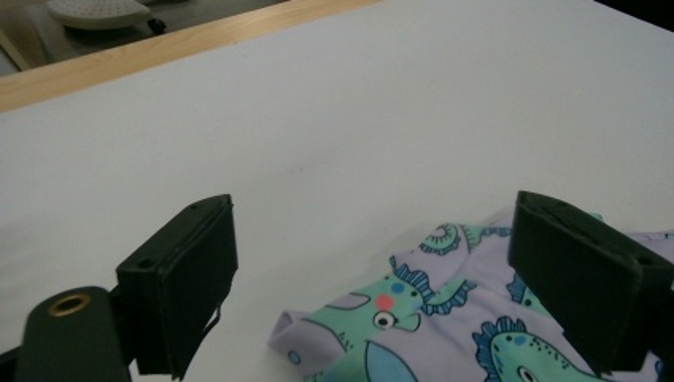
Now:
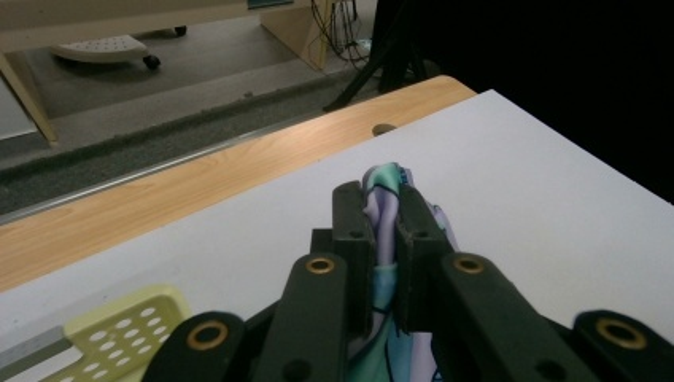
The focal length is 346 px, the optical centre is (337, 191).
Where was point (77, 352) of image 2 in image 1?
out of view
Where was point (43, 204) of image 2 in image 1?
hidden
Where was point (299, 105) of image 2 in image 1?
hidden
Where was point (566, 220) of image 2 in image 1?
[608, 103]
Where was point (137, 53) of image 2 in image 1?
[141, 16]
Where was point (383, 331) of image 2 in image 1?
moved
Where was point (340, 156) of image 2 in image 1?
[269, 38]
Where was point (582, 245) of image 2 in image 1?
[634, 135]
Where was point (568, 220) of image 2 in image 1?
[611, 103]
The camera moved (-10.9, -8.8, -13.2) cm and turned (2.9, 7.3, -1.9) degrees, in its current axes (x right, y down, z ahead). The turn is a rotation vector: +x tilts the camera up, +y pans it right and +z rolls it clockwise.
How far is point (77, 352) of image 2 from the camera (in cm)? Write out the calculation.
Match in image 1: out of view, so can't triangulate
Depth by eye ≈ 27.8 cm
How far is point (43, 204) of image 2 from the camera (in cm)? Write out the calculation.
Match in image 1: hidden, so can't triangulate
Depth by eye ≈ 103.8 cm
